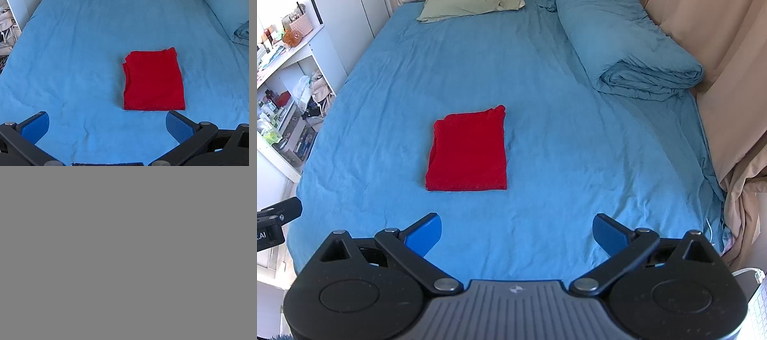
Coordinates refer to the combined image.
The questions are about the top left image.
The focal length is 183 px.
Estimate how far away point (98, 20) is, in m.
0.964
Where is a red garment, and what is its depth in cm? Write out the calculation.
Pixel: (153, 79)
Endpoints: (124, 81), (182, 78)
Apparent span = sqrt((182 - 124)**2 + (81 - 78)**2) = 58 px
Physical span ~ 23.4 cm
Depth = focal length * physical span / apparent span = 183 * 23.4 / 58 = 73.8 cm
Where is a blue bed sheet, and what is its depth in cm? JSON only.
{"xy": [84, 38], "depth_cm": 88.0}
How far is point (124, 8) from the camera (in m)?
1.028
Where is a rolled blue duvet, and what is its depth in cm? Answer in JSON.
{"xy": [238, 4], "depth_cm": 74.6}
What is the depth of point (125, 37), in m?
0.868
